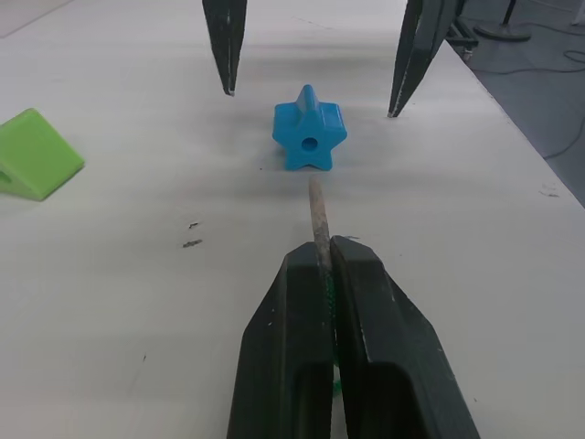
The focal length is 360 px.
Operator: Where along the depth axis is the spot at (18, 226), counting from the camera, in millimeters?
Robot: 149
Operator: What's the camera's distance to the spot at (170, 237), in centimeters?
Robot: 14.1
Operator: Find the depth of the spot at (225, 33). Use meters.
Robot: 0.149
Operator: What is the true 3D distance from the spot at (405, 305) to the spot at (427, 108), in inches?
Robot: 7.1
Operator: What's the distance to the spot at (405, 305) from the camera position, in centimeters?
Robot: 7.1
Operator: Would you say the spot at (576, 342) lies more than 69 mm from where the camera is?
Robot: Yes.
